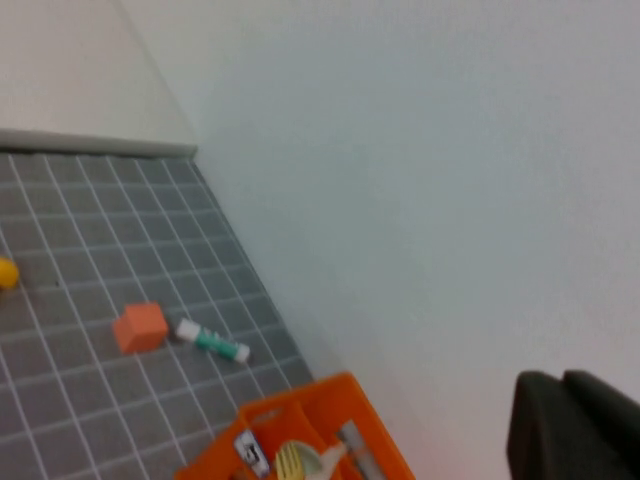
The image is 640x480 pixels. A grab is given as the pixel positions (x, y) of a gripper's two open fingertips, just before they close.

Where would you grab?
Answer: [[217, 367], [220, 334]]

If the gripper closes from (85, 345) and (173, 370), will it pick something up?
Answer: No

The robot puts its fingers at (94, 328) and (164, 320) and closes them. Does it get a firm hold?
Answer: Yes

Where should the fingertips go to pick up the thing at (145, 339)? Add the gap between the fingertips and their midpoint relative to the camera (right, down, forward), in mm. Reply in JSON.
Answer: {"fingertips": [[129, 301], [142, 370]], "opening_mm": 83, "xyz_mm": [-186, 83, 621]}

